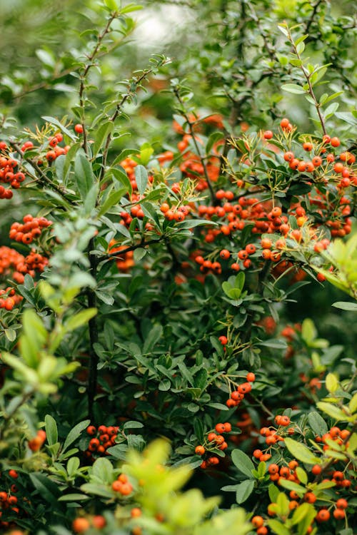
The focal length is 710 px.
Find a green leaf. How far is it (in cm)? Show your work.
Pixel: (83, 173)
Endpoints: (80, 148), (84, 200)
Span in pixels = √((84 - 80)² + (200 - 148)²) = 52 px
Real span ≈ 3.6 cm
Distance = focal length · real span / span in pixels = 710 · 3.6 / 52 = 49.2 cm
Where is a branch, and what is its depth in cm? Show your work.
Pixel: (85, 75)
Endpoints: (85, 152), (115, 12)
Span in pixels = √((115 - 85)² + (152 - 12)²) = 143 px
Real span ≈ 11.2 cm
Distance = focal length · real span / span in pixels = 710 · 11.2 / 143 = 55.6 cm
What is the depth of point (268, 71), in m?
0.682
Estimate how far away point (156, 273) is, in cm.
69.1
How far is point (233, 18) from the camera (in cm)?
73.6
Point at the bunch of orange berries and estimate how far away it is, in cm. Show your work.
Pixel: (213, 444)
Endpoints: (200, 467), (226, 421)
Span in pixels = √((226 - 200)² + (467 - 421)²) = 53 px
Real span ≈ 4.1 cm
Distance = focal length · real span / span in pixels = 710 · 4.1 / 53 = 54.9 cm
